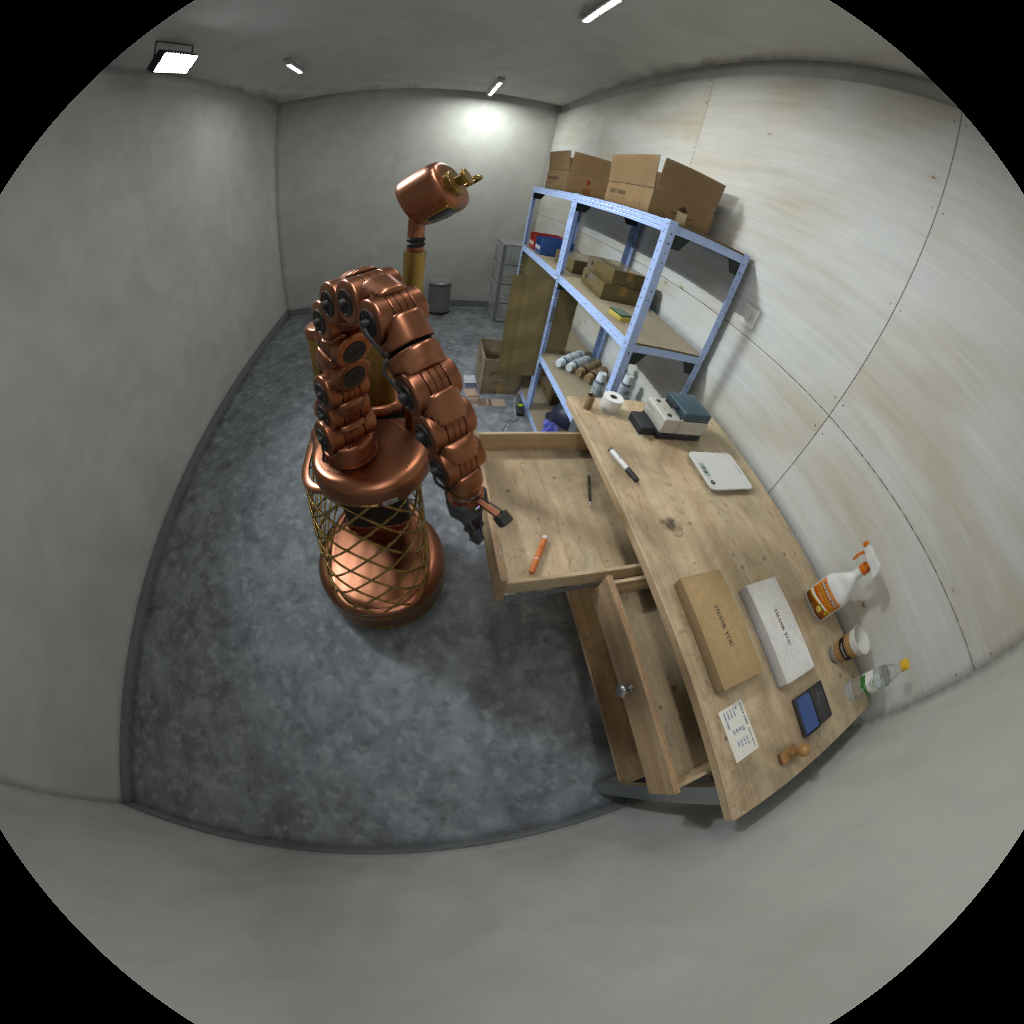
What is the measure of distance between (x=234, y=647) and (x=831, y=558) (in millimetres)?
2329

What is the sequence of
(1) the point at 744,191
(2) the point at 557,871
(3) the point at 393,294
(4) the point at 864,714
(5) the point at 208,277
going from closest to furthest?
(3) the point at 393,294
(2) the point at 557,871
(4) the point at 864,714
(1) the point at 744,191
(5) the point at 208,277

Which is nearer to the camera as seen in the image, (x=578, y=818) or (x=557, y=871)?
(x=557, y=871)

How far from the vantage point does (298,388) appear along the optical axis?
2372 millimetres

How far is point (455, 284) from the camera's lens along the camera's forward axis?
3.49 m

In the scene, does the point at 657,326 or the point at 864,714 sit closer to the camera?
the point at 864,714

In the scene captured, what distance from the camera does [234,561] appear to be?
1460 millimetres

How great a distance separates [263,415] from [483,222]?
9.482 ft

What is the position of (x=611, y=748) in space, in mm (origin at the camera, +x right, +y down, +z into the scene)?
(358, 851, 1083)

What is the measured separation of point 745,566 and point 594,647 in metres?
0.69

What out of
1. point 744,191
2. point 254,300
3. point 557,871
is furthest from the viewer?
point 254,300

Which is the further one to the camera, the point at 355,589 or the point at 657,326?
the point at 657,326

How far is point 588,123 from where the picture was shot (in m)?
1.64

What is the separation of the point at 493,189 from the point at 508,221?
41.1 centimetres

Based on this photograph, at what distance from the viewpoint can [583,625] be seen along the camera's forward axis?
1382 millimetres

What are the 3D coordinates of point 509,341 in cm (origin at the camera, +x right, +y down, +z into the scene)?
(-1.5, -103.7, 204.5)

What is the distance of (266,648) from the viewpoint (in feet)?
4.12

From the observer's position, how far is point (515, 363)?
7.155ft

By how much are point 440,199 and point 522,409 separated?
2.01m

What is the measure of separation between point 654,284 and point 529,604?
141.2 centimetres

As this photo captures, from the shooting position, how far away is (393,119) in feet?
5.96

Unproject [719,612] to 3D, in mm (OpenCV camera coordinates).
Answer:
(468, 227, 707)

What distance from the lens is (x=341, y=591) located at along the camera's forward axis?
47.78 inches
